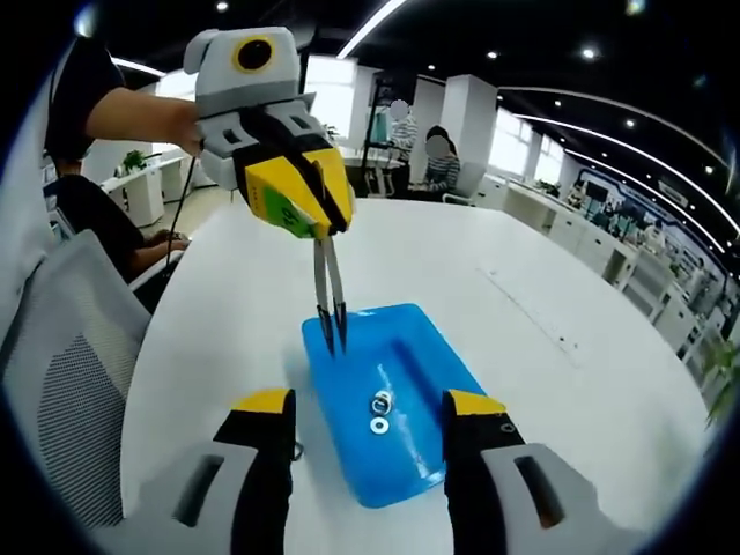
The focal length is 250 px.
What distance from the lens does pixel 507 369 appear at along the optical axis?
9.95 inches

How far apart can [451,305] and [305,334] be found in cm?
22.9

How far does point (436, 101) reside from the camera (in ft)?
12.209

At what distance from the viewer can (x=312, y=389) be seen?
0.211 meters

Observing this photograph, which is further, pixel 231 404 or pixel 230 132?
pixel 231 404

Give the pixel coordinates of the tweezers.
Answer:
(338,286)

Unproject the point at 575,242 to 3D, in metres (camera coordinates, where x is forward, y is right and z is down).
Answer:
(1.777, 2.029, -0.401)

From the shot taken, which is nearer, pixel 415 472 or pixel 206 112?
pixel 206 112

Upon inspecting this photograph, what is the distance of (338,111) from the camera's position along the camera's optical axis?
346.7 centimetres

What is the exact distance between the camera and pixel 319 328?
21.8 cm

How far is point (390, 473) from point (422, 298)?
249mm

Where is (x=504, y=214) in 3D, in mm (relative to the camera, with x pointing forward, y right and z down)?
(988, 622, -318)

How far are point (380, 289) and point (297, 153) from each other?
10.66 inches

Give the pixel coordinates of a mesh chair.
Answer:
(69, 382)

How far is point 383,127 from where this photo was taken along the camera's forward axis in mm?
1634

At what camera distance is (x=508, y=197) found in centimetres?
260.6

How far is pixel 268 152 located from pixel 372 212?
1.924 feet

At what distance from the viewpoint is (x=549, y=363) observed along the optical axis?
0.261 meters

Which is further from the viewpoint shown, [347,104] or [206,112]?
[347,104]
